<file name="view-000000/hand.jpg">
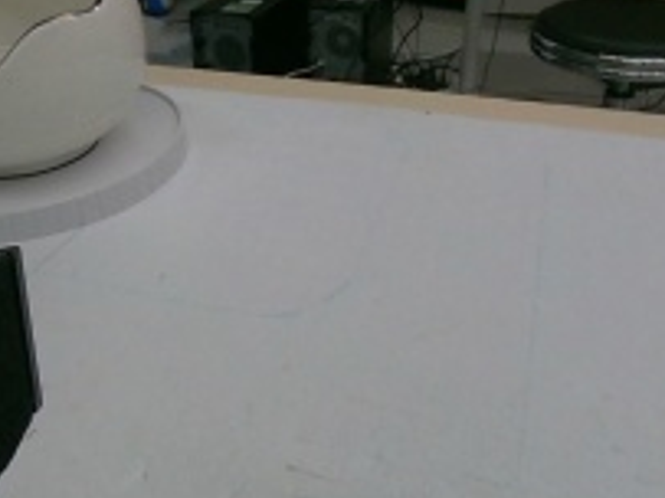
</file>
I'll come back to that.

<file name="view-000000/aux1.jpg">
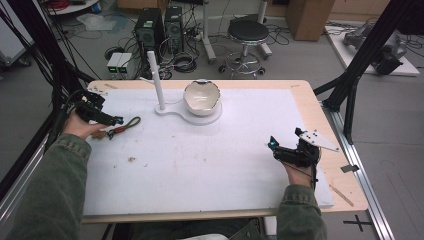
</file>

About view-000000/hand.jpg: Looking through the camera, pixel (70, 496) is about 20.5 centimeters away.
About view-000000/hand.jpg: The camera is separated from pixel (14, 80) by 28.6 centimeters.
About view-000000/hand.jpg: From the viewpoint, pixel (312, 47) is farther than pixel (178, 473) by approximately 160.8 centimeters.
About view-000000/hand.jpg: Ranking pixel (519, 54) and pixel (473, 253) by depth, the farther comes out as pixel (519, 54).
